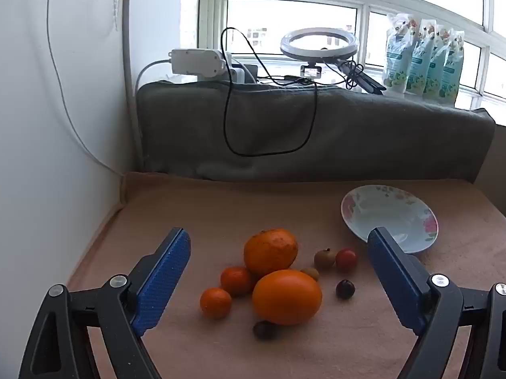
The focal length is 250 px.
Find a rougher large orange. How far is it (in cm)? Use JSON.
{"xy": [271, 251], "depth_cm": 27.5}
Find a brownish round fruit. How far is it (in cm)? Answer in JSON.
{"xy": [324, 258], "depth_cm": 31.4}
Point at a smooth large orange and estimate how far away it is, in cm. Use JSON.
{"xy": [286, 296], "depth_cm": 22.3}
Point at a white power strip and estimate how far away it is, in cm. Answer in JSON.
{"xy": [196, 60], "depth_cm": 41.0}
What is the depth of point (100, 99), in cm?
32.0
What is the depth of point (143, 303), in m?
0.063
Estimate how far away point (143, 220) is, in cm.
37.1
